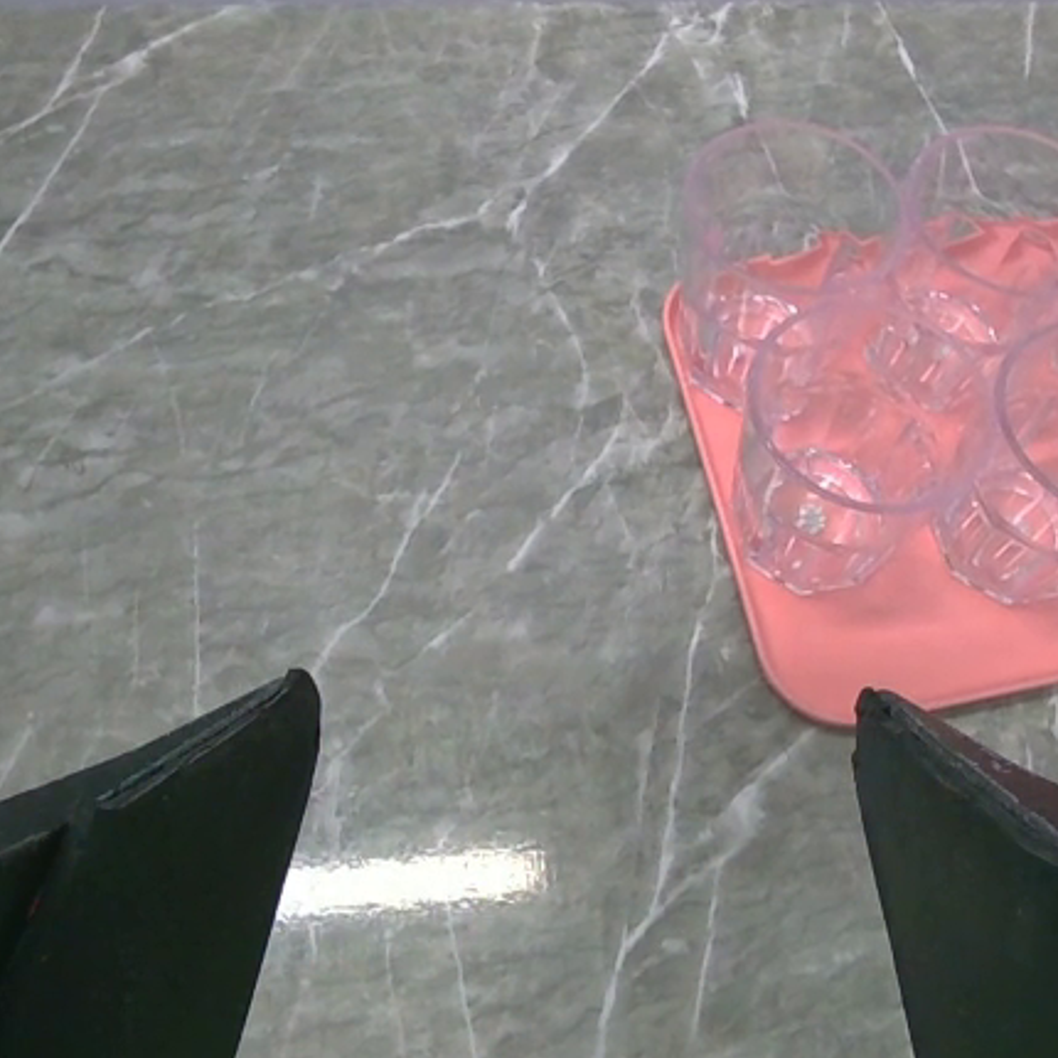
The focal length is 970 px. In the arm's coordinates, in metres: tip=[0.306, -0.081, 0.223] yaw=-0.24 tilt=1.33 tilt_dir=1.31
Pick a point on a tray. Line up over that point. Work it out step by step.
Tray: at (946, 655)
Where the gripper would land: (557, 897)
Error right in the picture: about 0.149 m
Error up in the picture: about 0.096 m
Picture right, in the arm's axes = (cos(yaw), sin(yaw)) = (cos(-0.24), sin(-0.24)) = (0.971, -0.238)
Picture up, in the arm's axes = (-sin(yaw), cos(yaw)) = (0.238, 0.971)
Move = error right * picture right + error up * picture up = 0.149 * (0.971, -0.238) + 0.096 * (0.238, 0.971) = (0.168, 0.058) m
New position = tip + move = (0.306, -0.081) + (0.168, 0.058) = (0.474, -0.023) m
Length of the move = sqrt(0.168^2 + 0.058^2) = 0.178 m
Lined up before the move (within 0.02 m)? 0.178 >= 0.02, so no
